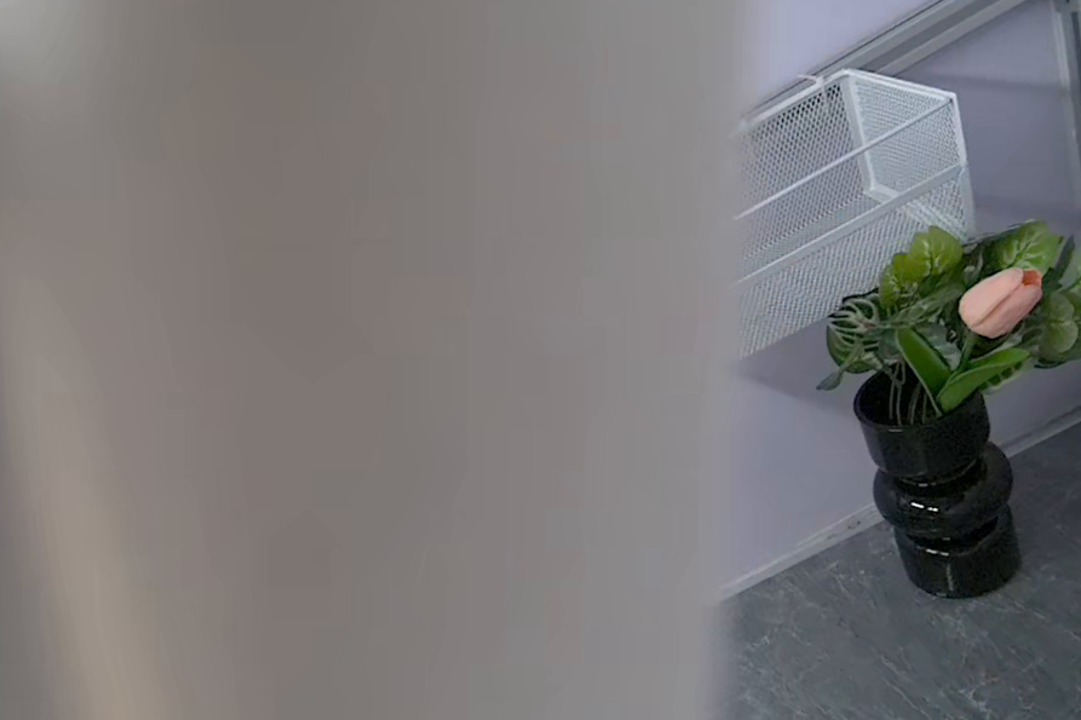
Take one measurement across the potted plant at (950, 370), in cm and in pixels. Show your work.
Actual span ≈ 23.6 cm
Edge pixels: (890, 526), (1005, 232)
Apparent span = sqrt((1005 - 890)^2 + (526 - 232)^2) = 316 px
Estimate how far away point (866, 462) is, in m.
0.80
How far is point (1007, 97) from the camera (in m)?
0.68
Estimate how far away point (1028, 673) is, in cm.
62.1
